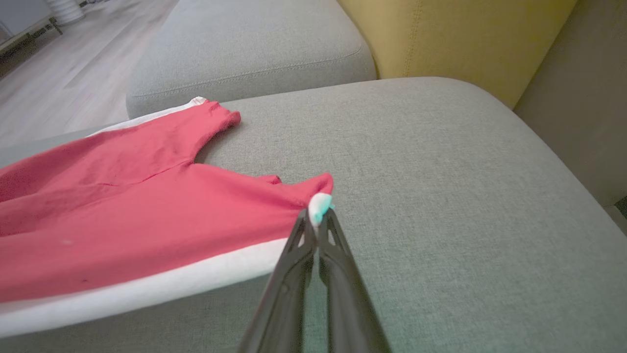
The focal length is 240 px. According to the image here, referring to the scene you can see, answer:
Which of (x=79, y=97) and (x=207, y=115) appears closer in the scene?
(x=207, y=115)

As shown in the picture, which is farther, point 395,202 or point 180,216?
point 395,202

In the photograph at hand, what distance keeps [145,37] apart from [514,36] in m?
2.13

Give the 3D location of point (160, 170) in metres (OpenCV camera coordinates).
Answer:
(-0.157, -0.026, 0.246)

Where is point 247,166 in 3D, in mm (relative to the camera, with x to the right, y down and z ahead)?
(-71, -31, 256)

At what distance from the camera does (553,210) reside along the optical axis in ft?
0.70

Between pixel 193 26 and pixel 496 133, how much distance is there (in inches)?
27.45

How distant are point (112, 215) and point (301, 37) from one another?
0.49 meters

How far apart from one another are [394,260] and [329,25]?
569mm

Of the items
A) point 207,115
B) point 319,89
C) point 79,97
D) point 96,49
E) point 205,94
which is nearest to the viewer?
point 207,115

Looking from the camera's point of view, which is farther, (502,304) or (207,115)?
(207,115)

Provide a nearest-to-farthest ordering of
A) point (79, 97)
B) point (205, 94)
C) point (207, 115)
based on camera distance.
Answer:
point (207, 115)
point (205, 94)
point (79, 97)

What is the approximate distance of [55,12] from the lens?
1995mm

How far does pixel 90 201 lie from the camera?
0.22 meters

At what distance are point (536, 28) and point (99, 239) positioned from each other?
67.0 centimetres

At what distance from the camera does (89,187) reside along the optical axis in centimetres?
23.1

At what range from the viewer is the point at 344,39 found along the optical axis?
0.52m

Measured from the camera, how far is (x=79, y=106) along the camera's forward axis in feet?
3.82

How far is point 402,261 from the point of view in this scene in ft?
0.62

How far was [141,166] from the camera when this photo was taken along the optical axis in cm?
25.0

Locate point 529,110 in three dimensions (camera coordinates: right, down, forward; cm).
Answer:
(47.0, -18.8, 51.0)

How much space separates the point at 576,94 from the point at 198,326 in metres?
0.68

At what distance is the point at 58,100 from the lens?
4.063 feet
